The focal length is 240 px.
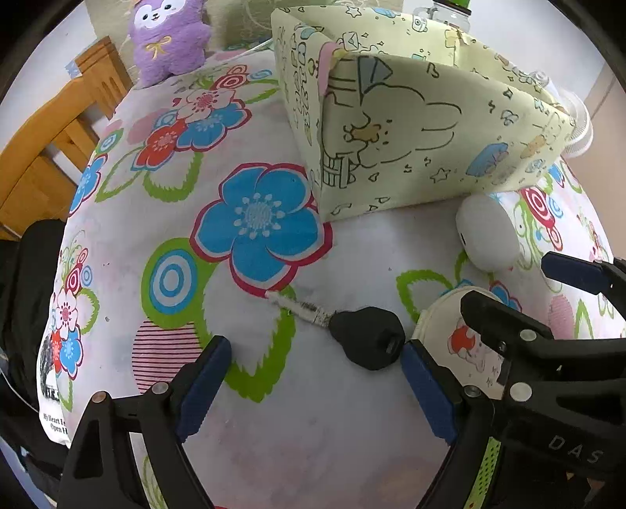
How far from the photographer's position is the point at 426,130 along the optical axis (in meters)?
0.077

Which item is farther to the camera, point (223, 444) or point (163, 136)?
point (163, 136)

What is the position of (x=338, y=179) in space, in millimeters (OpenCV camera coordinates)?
(10, -41, 100)

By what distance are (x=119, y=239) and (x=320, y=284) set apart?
0.156m

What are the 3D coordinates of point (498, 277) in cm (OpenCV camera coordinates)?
(12.5, 0.3, 12.9)

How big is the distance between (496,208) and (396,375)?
131 mm

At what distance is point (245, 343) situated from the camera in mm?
117

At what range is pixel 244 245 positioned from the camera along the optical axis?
13.4 centimetres

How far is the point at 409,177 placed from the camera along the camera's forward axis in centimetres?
10.8

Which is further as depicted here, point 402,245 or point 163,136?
point 163,136

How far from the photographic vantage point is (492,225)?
0.123 meters

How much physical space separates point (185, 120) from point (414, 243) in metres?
0.242

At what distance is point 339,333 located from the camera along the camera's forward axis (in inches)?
4.55

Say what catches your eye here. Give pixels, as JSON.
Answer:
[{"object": "wooden chair", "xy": [39, 189]}, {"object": "purple plush toy", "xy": [168, 35]}]

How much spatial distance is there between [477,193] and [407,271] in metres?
0.087

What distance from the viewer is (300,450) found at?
0.099 meters

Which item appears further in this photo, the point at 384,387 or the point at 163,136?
the point at 163,136

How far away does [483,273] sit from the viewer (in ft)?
0.427
